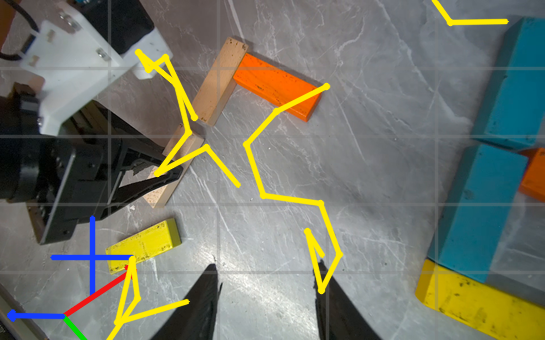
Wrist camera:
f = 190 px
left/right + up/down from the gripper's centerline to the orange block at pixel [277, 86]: It needs 8 millimetres right and 69 millimetres up.
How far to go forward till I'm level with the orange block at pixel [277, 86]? Roughly 141 millimetres ahead of the tips.
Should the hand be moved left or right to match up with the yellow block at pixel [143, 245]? Pretty sure it's left.
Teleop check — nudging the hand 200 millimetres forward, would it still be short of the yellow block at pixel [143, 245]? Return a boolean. False
